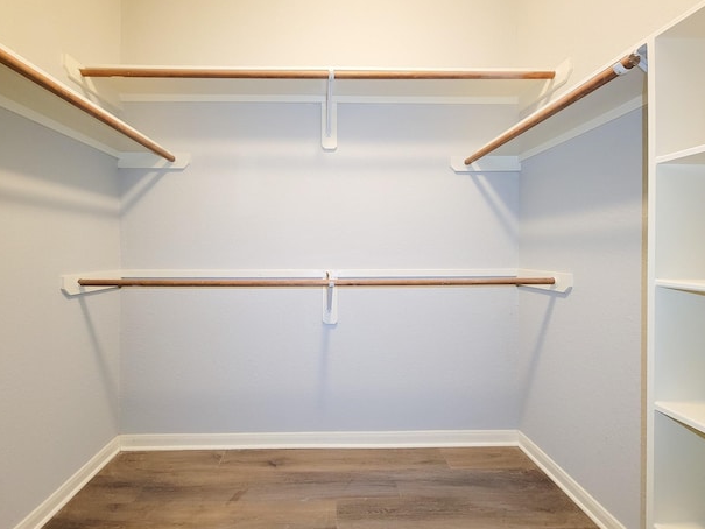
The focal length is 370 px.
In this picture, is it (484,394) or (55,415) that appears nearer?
(55,415)

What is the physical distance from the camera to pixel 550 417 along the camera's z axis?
5.08ft

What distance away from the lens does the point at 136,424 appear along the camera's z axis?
1763 millimetres

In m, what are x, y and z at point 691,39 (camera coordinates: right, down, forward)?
(0.75, -0.50, 0.80)

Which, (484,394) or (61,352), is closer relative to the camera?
(61,352)

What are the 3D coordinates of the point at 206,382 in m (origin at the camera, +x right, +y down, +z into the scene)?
(-0.70, 0.57, 1.77)

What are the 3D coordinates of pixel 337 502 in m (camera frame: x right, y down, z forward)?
(-0.06, 0.89, 1.37)

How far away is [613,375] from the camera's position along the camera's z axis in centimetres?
122

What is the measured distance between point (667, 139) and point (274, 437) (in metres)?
1.83

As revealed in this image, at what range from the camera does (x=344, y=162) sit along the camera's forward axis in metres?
1.77

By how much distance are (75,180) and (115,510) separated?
1.26 meters

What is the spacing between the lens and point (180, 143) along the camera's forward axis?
175 centimetres

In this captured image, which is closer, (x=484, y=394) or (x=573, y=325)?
(x=573, y=325)

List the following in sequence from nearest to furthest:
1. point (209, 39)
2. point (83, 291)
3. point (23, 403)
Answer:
1. point (23, 403)
2. point (83, 291)
3. point (209, 39)

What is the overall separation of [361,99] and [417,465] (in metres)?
1.70

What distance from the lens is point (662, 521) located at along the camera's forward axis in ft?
2.77

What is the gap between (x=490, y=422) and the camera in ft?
5.91

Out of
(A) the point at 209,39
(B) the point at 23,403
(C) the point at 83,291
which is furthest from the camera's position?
(A) the point at 209,39

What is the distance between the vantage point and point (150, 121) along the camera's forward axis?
1752 mm

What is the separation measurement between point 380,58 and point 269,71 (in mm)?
644

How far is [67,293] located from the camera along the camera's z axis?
1.41 m

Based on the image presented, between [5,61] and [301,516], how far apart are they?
1.56 metres

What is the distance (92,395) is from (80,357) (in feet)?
0.64
